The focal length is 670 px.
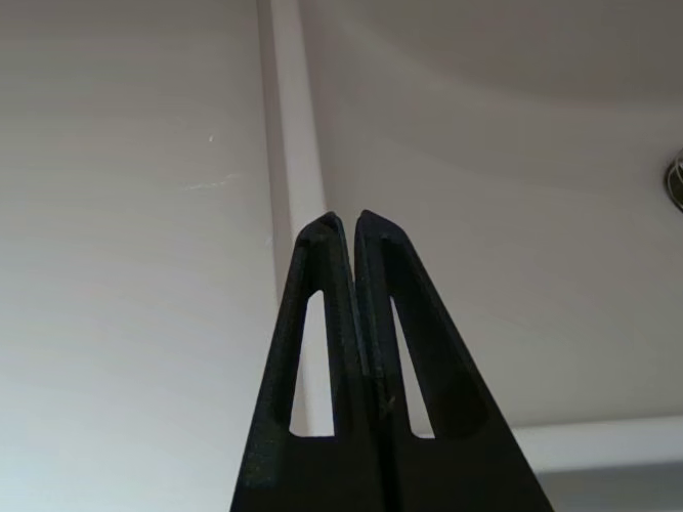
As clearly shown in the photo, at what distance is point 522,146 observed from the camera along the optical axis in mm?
478

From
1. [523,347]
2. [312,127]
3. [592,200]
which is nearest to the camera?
[312,127]

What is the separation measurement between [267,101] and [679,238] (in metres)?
0.290

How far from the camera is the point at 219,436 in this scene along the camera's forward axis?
26.1cm

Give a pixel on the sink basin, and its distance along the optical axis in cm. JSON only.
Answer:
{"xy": [555, 296], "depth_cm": 40.8}

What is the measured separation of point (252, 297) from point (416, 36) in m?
0.244

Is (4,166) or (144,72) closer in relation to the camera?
(4,166)

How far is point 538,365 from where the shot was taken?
37.6cm

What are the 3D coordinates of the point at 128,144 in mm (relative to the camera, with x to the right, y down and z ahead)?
(-117, -61, 353)

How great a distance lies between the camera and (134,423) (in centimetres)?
25.8

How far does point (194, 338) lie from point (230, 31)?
23.0cm

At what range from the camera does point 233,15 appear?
17.18 inches

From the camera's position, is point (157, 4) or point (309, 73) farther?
point (157, 4)

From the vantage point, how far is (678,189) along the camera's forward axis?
47.6cm

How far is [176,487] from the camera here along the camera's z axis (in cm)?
24.4

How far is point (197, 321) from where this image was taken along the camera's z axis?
0.292 metres

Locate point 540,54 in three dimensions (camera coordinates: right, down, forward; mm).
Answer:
(139, -143, 481)

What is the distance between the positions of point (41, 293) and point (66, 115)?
12.1 centimetres
